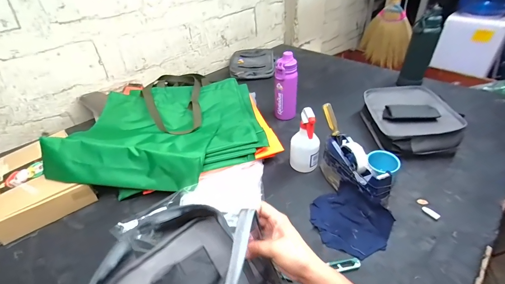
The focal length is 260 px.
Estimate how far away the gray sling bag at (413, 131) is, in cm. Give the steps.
Endpoints: (362, 120), (466, 120)
Actual size ≈ 33.7 cm
Size in the image = 466 - 362 = 104 px
Depth = focal length · actual size / size in the image = 260 · 33.7 / 104 = 84.2 cm
